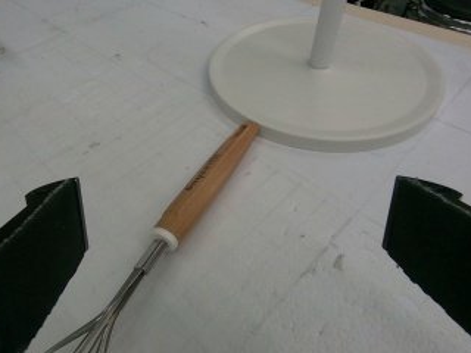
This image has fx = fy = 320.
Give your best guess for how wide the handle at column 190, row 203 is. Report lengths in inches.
0.7 inches.
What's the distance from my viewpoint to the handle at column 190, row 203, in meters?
0.195 meters.
